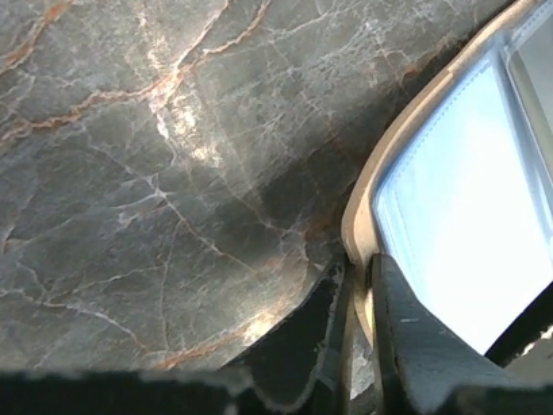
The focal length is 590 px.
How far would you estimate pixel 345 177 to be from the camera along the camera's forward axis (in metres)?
0.155

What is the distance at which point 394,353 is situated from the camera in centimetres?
8.3

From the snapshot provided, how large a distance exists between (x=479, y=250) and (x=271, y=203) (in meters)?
0.075

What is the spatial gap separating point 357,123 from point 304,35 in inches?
1.08

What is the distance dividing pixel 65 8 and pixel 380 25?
0.073 meters

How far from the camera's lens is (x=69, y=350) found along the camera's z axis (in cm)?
13.5

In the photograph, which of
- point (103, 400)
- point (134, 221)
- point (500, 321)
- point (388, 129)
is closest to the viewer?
point (103, 400)

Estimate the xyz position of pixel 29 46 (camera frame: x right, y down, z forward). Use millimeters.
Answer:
(-44, -29, 113)

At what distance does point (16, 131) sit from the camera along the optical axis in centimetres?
11.7

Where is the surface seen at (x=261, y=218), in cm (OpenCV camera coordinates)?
(-0.3, 0.3, 14.7)

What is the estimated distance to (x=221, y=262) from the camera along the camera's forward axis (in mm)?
146

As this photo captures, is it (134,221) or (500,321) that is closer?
(134,221)

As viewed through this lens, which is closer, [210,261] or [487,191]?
[210,261]

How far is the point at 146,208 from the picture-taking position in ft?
0.436

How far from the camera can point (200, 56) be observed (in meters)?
0.128

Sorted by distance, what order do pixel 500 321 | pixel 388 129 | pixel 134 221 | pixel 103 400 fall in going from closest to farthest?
pixel 103 400 < pixel 134 221 < pixel 388 129 < pixel 500 321

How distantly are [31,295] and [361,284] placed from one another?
0.220ft

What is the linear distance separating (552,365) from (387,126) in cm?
14.8

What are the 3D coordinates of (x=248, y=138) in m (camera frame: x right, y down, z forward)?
(-0.006, -0.016, 0.139)

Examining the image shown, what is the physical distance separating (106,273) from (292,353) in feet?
0.203

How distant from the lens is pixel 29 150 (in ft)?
0.389

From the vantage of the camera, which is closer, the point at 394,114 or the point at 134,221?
the point at 134,221

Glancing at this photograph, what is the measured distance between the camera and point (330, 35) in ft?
0.459
